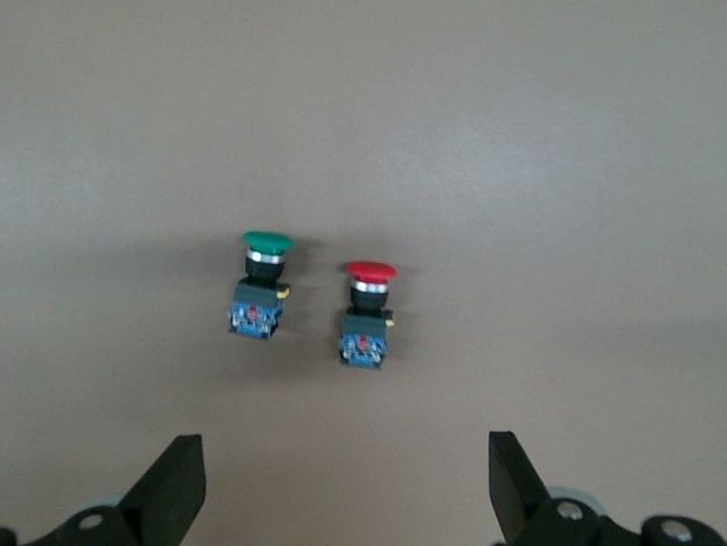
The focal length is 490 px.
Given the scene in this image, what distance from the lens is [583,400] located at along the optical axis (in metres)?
0.394

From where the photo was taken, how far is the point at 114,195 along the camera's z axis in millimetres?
394

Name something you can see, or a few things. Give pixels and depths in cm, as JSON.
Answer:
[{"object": "red button", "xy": [367, 313], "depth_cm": 37.3}, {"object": "green-capped button", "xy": [262, 287], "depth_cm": 37.1}]

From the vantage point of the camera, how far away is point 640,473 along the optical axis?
0.401m

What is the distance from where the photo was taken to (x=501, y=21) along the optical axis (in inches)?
14.08

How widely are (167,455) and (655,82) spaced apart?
40.5 cm

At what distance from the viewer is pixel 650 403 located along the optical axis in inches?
15.42

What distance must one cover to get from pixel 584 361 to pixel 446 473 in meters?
0.150

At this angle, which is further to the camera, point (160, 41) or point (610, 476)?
point (610, 476)

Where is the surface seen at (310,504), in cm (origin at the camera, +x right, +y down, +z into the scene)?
(-4.5, 19.9, 42.1)

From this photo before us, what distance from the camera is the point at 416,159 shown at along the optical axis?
37.6 centimetres

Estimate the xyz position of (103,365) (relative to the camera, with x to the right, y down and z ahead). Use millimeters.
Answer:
(-220, 78, 414)

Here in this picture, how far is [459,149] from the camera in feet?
1.223

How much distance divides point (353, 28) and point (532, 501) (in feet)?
1.154

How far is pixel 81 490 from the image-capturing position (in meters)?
0.431

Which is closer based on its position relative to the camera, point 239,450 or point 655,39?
point 655,39

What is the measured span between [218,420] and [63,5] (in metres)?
0.352

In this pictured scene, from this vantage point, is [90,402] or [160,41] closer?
[160,41]
